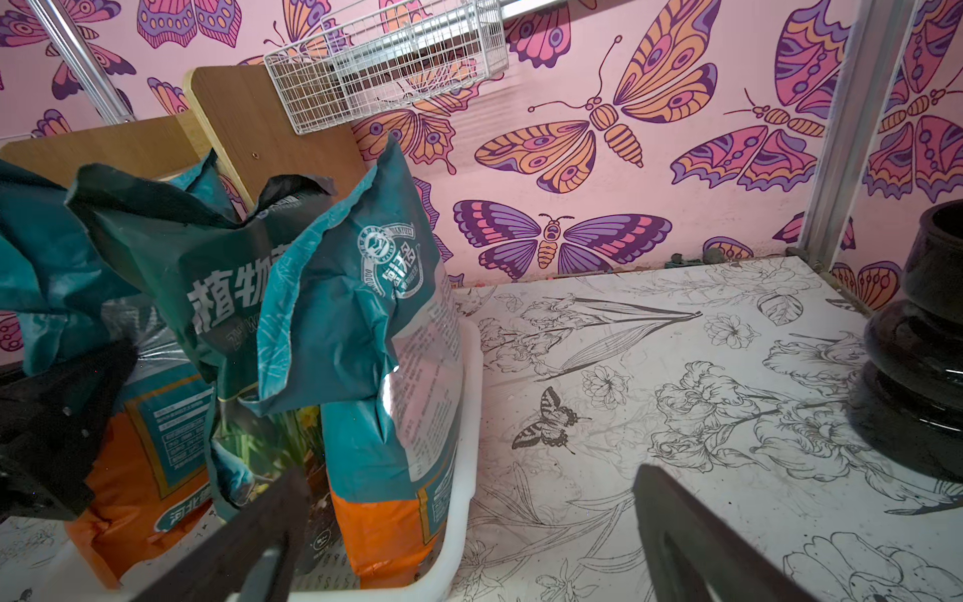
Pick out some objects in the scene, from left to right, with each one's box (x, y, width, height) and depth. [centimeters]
- green plastic bag: [67, 165, 269, 386], 17.8 cm
- wooden board: [184, 65, 182, 141], 36.5 cm
- green plastic bag: [249, 139, 214, 447], 18.4 cm
- white wire basket: [264, 0, 244, 134], 50.5 cm

